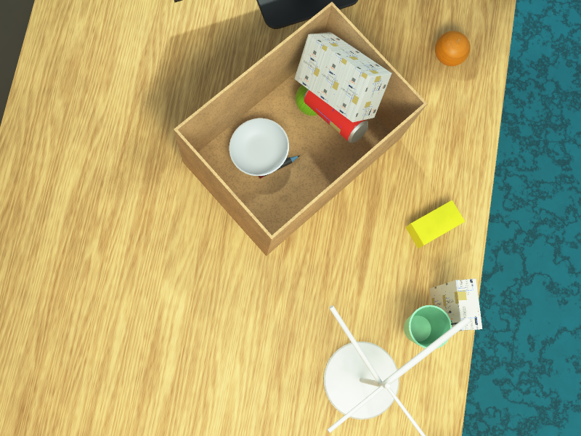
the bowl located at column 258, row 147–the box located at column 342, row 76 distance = 0.3 metres
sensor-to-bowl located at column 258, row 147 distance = 1.5 metres
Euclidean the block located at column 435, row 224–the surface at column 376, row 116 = 0.3 metres
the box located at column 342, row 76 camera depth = 1.3 metres
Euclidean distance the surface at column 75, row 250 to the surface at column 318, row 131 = 0.6 metres
